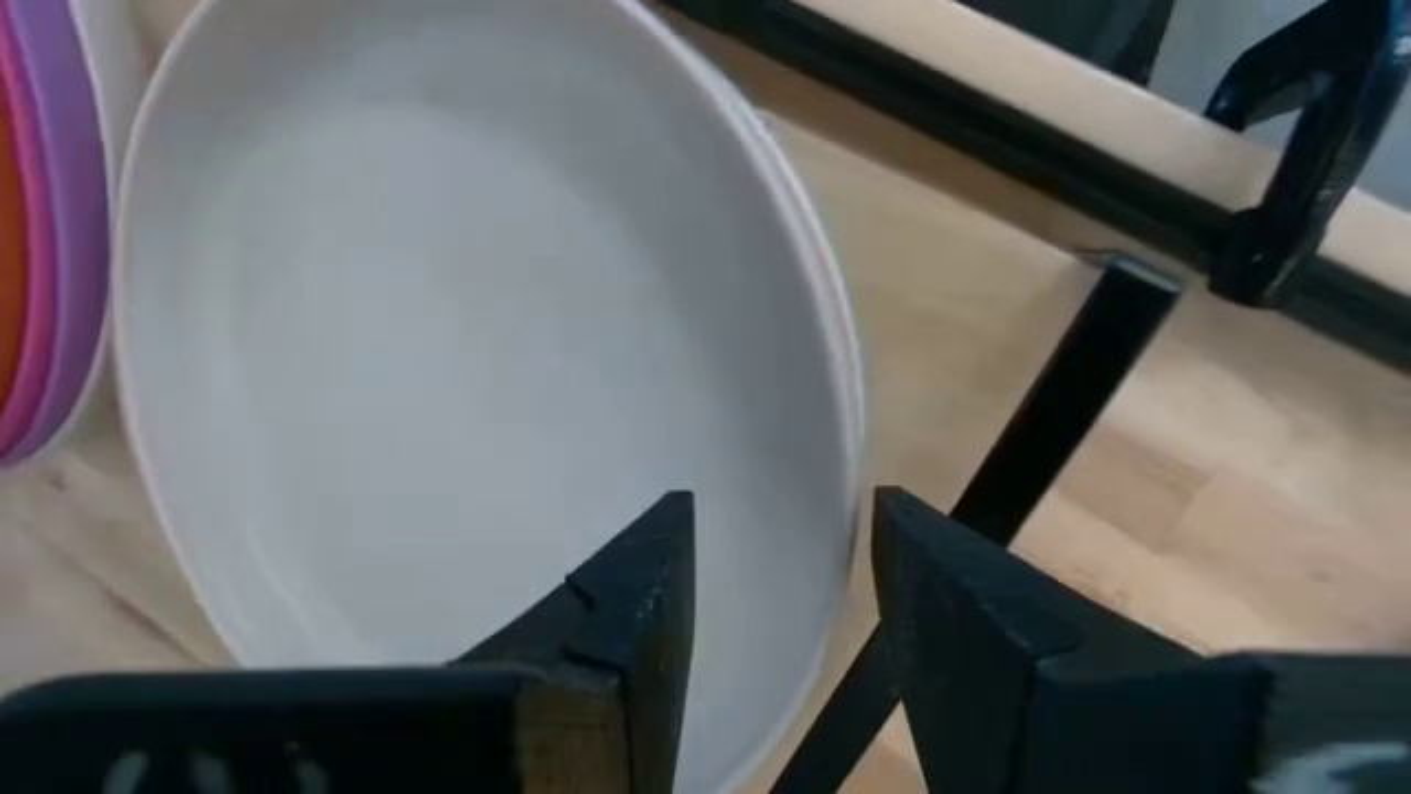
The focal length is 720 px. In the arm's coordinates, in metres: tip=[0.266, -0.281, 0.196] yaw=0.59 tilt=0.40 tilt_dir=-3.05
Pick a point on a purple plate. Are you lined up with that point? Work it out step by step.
Purple plate: pixel (71, 140)
Going straight down, the gripper lands at: (916, 366)
Offset right in the image ≈ -0.171 m
Offset up in the image ≈ 0.066 m
Image right, in the arm's axes = (cos(yaw), sin(yaw)) = (cos(0.59), sin(0.59)) = (0.831, 0.556)
Image up, in the arm's axes = (-sin(yaw), cos(yaw)) = (-0.556, 0.831)
Move = offset right * image right + offset up * image up = -0.171 * (0.831, 0.556) + 0.066 * (-0.556, 0.831) = (-0.179, -0.040) m
Goal = tip + move = (0.266, -0.281) + (-0.179, -0.040) = (0.087, -0.321) m
Length of the move = sqrt((-0.179)^2 + (-0.040)^2) = 0.183 m
Lined up (within 0.02 m)? 0.183 >= 0.02, so no
